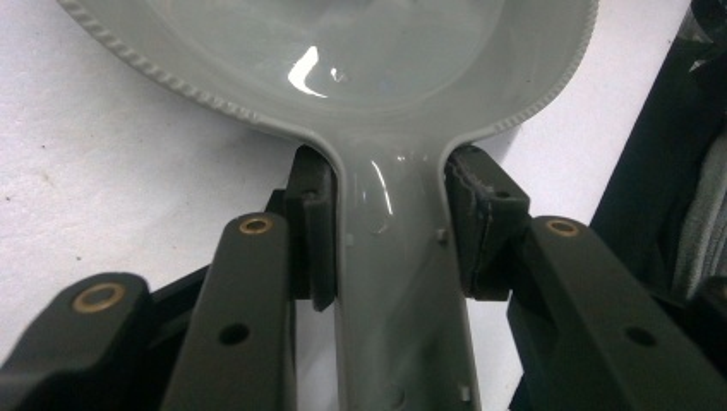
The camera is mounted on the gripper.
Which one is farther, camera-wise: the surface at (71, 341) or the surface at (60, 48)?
surface at (60, 48)
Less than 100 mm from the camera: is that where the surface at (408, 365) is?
Yep.
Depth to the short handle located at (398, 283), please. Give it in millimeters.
86
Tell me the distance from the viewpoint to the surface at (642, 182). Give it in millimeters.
253
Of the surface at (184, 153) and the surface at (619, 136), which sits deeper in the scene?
surface at (619, 136)
